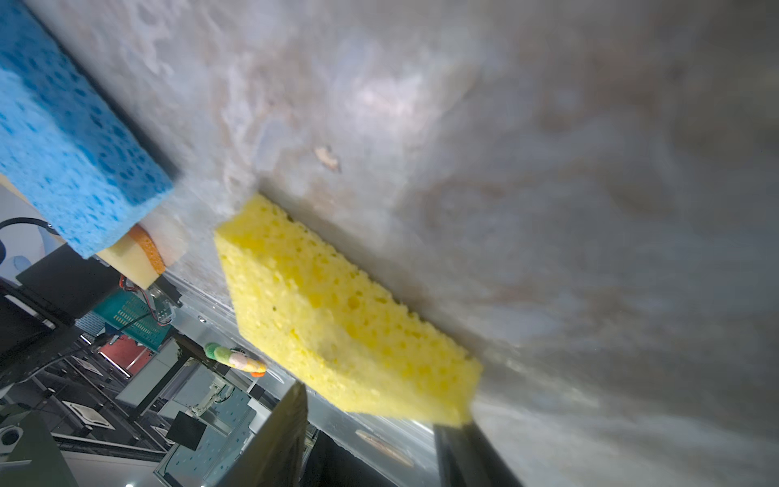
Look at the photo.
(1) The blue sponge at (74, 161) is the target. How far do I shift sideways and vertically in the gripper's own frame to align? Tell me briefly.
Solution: Move the gripper 3 inches left and 3 inches up.
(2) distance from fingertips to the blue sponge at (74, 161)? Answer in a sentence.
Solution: The blue sponge at (74, 161) lies roughly 4 inches from the fingertips.
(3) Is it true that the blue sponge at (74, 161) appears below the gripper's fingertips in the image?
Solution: No.
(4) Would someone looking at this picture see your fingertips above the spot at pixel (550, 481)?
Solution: Yes.
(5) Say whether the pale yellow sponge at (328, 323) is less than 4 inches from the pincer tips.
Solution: yes
